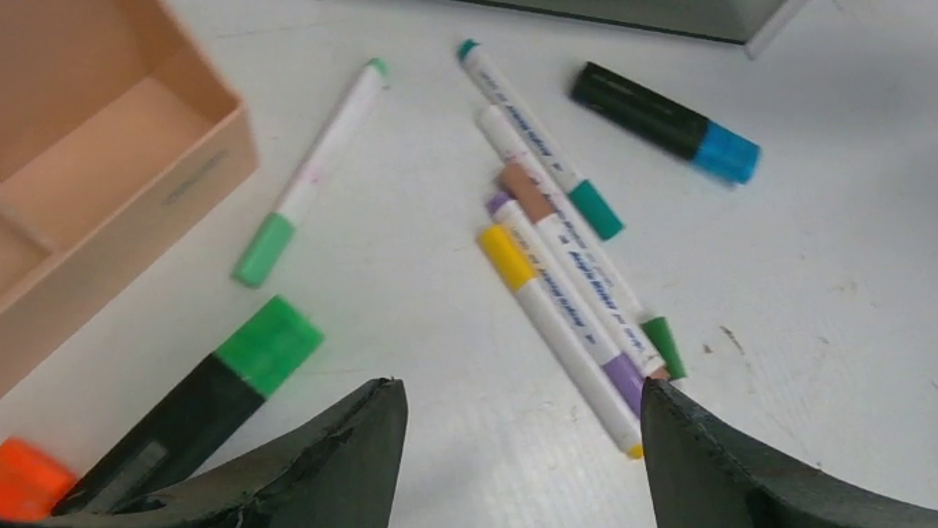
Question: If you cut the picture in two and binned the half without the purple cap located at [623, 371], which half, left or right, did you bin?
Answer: left

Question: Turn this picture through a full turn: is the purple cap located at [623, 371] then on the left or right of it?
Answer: right

